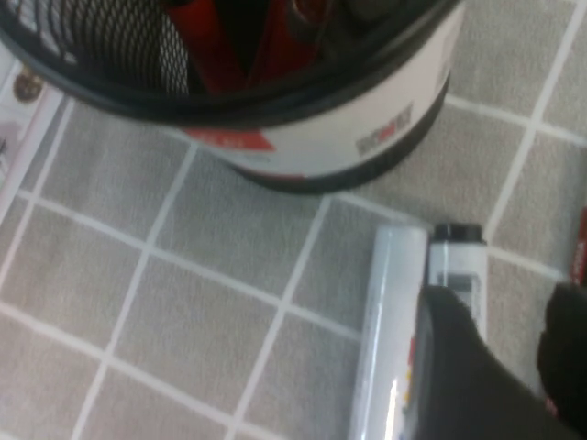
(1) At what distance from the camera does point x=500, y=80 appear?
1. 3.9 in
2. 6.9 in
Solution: 2
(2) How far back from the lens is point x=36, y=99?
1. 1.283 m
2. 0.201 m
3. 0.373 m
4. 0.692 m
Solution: 2
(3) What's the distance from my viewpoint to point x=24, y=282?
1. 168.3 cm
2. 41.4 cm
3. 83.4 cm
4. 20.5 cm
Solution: 4
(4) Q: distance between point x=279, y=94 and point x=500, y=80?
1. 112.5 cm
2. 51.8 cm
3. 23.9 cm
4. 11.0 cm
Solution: 4
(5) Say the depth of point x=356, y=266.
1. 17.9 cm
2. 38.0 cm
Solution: 1
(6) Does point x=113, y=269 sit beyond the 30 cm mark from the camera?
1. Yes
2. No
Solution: 2
